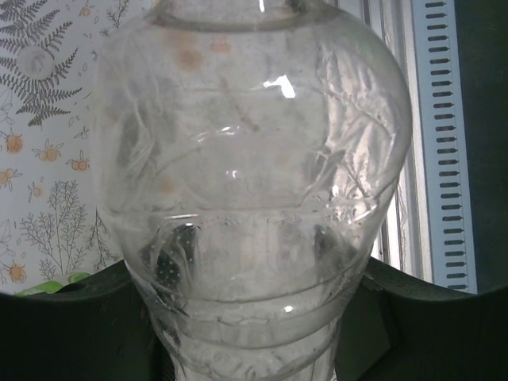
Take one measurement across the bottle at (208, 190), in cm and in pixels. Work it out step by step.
Actual size ≈ 30.4 cm
Endpoints: (95, 190), (394, 190)
Size in the image = 394 − 95 = 299 px
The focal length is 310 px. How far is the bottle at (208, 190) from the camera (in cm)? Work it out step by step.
Depth = focal length × actual size / size in the image = 310 × 30.4 / 299 = 31.5 cm
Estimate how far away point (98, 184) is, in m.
0.323
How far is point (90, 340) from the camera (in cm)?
6.0
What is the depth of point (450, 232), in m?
0.300
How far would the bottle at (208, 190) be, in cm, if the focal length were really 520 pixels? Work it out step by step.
Depth = focal length × actual size / size in the image = 520 × 30.4 / 299 = 52.9 cm
